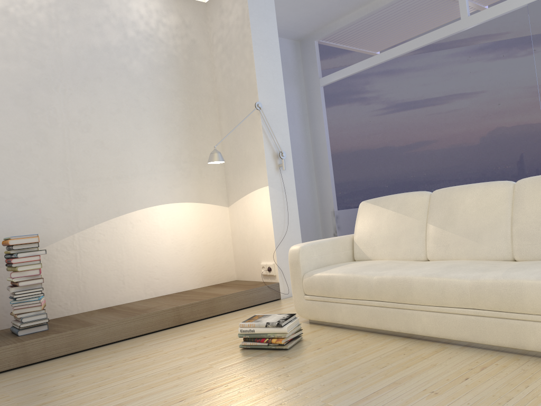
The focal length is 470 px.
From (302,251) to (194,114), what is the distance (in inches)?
86.3

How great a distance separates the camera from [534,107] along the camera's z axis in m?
9.93

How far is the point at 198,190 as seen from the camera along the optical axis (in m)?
4.81

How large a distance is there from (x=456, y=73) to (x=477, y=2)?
12.1 ft

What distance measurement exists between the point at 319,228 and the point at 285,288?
3135 mm

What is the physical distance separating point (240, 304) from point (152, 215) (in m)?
1.20

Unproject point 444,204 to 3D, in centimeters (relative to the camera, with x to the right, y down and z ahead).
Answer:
(117, 1, 317)

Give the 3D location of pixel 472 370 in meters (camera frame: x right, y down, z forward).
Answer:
(0.91, 0.76, 2.11)

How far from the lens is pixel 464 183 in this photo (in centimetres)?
1018

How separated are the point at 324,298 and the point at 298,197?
4.17 m

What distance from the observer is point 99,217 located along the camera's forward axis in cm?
415

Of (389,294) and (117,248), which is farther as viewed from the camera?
(117,248)

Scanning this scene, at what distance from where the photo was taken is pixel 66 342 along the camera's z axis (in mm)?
3214

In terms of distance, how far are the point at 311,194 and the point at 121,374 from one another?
5187mm

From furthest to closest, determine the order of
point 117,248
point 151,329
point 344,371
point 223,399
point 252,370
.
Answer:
1. point 117,248
2. point 151,329
3. point 252,370
4. point 344,371
5. point 223,399

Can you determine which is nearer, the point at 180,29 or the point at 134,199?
the point at 134,199

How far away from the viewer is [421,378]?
2.09 metres

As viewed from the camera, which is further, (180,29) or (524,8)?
(524,8)

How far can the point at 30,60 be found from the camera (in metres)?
3.91

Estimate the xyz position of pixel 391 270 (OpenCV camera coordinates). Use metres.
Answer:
(0.75, 0.42, 2.90)

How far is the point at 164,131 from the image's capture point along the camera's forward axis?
15.2ft

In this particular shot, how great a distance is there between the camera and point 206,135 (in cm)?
493

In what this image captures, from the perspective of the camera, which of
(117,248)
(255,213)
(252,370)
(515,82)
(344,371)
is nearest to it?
(344,371)
